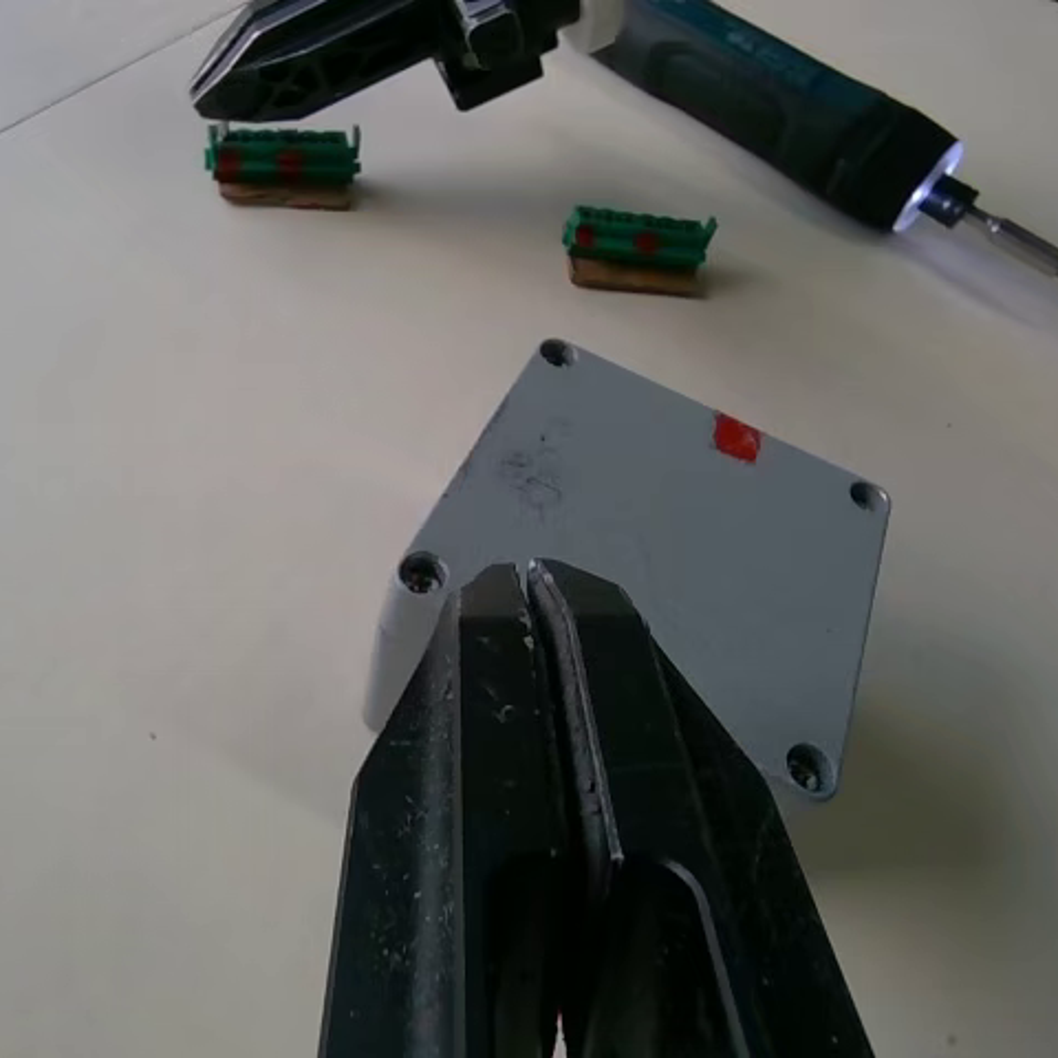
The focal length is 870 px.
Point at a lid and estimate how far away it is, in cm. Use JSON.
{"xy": [662, 530], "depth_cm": 16.0}
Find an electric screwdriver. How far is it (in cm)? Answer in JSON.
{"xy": [770, 100], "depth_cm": 32.0}
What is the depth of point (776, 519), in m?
0.166
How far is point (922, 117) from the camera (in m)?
0.308
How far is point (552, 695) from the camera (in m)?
0.071
